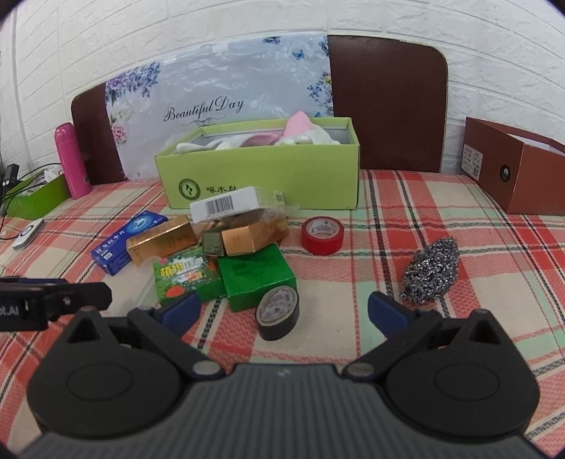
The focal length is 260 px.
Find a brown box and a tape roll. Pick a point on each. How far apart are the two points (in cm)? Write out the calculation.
Brown box: pixel (171, 236), depth ≈ 28.1 cm
Tape roll: pixel (322, 233), depth ≈ 27.7 cm
Gap across the image ≈ 16.9 cm
Depth gap = 28.1 - 27.7 = 0.4 cm
Distance = sqrt(gap across the image^2 + depth gap^2) = sqrt(16.9^2 + 0.4^2) = 16.9 cm
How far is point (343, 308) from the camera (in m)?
0.212
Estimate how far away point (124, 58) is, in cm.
41.2
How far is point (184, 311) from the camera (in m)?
0.108
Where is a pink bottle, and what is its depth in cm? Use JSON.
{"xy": [65, 137], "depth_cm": 44.8}
